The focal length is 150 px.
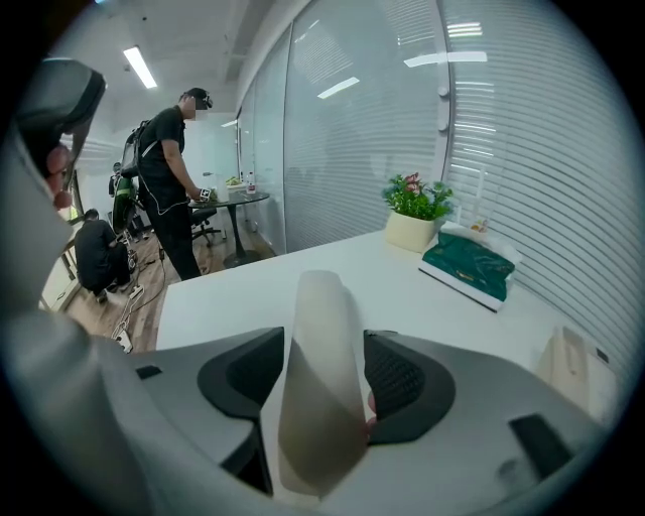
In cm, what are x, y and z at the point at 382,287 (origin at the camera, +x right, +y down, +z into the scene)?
(9.0, 5.0, 21.6)

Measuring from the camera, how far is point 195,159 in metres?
2.412

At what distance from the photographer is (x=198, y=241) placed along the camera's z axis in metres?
2.097

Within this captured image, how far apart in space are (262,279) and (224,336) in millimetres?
98

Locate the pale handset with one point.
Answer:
(320, 383)

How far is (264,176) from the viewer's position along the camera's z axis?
1.520 m

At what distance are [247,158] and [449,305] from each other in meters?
2.963

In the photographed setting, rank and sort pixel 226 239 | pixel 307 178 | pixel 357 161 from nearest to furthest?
1. pixel 357 161
2. pixel 307 178
3. pixel 226 239

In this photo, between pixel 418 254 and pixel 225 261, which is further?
pixel 225 261

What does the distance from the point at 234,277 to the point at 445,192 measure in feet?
1.571

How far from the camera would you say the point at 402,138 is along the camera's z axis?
0.383m

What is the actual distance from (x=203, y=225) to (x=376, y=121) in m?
2.606

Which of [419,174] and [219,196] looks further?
[219,196]

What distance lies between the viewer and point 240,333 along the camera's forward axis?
0.449ft

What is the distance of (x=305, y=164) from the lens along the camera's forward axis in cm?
85.1

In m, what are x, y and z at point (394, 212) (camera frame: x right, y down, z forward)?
(0.181, -0.107, 0.353)

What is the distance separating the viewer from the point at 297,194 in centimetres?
102.0

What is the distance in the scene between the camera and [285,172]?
108.8 cm
